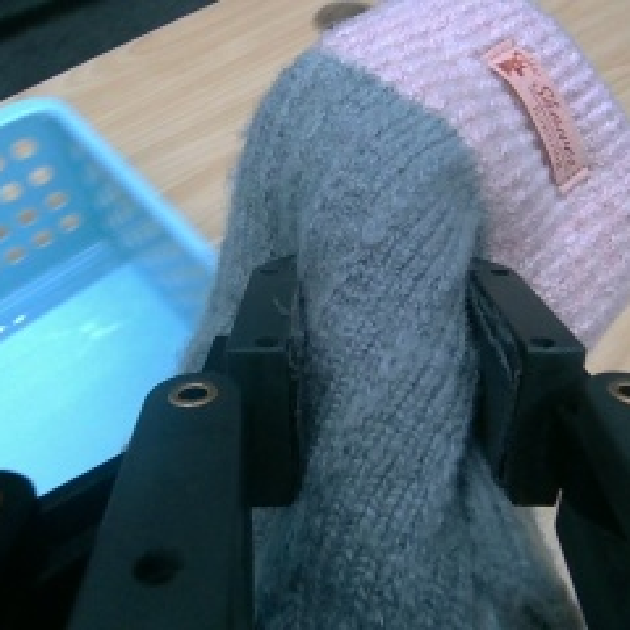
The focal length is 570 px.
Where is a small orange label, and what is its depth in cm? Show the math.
Position in the image: (510, 59)
Endpoints: (503, 42), (581, 179)
Size in pixels = sqrt((581 - 503)**2 + (179 - 42)**2) = 158 px
Real size ~ 2.9 cm
Distance = focal length * real size / size in pixels = 570 * 2.9 / 158 = 10.5 cm
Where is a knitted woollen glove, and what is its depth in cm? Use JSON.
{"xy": [397, 182], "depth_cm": 8.9}
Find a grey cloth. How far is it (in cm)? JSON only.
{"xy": [400, 547], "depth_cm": 7.5}
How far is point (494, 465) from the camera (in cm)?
8.2
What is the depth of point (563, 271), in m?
0.104
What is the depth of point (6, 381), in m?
0.266
